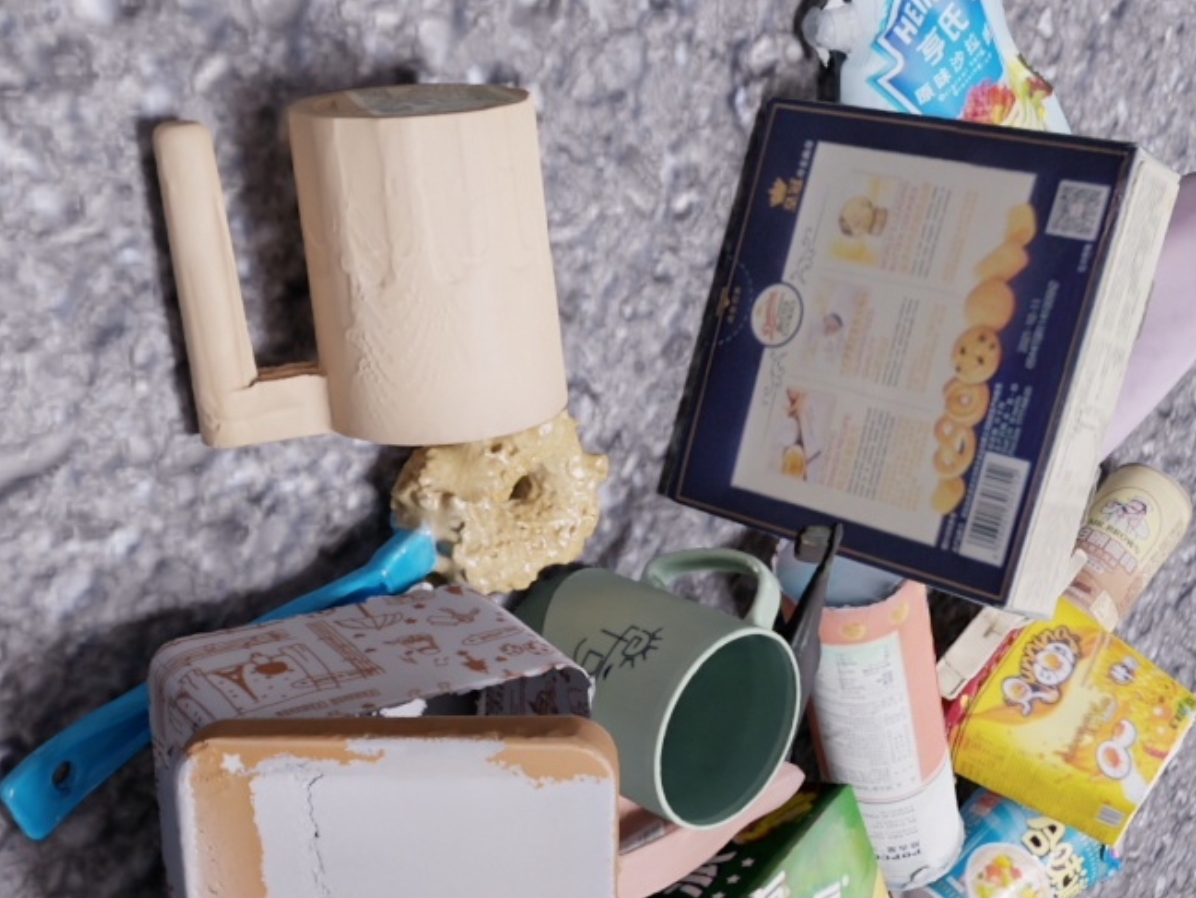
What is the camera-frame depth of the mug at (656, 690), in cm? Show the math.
Edge pixels: (513, 612), (777, 612)
True span parallel to the image plane ~ 10.8 cm
Span in the image = 777 - 513 = 264 px
Focal length ~ 1690 px
Depth = focal length * true span / span in the image = 1690 * 10.8 / 264 = 69.1 cm
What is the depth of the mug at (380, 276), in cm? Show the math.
Edge pixels: (171, 266), (554, 266)
True span parallel to the image plane ~ 12.6 cm
Span in the image = 554 - 171 = 383 px
Depth = focal length * true span / span in the image = 1690 * 12.6 / 383 = 55.6 cm
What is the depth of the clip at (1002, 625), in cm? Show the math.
Edge pixels: (938, 688), (1080, 550)
True span parallel to the image plane ~ 9.9 cm
Span in the image = sqrt((1080 - 938)**2 + (688 - 550)**2) = 198 px
Depth = focal length * true span / span in the image = 1690 * 9.9 / 198 = 84.5 cm
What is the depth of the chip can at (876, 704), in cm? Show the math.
Edge pixels: (845, 557), (898, 892)
True span parallel to the image plane ~ 16.7 cm
Span in the image = sqrt((898 - 845)**2 + (892 - 557)**2) = 339 px
Depth = focal length * true span / span in the image = 1690 * 16.7 / 339 = 83.3 cm
